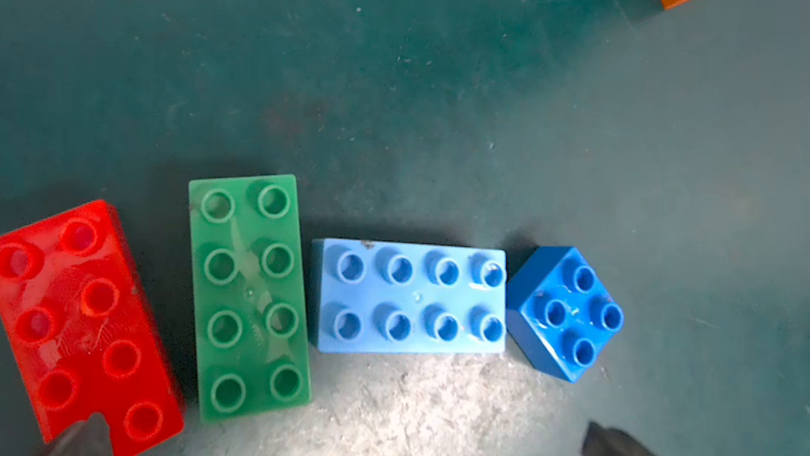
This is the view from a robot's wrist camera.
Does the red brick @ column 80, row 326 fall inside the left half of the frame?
yes
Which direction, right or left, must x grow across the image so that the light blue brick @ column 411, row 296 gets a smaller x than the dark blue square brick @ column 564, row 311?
right
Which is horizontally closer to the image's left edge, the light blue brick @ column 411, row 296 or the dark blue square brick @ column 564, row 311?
the light blue brick
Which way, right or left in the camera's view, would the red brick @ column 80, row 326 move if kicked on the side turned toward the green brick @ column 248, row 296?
left
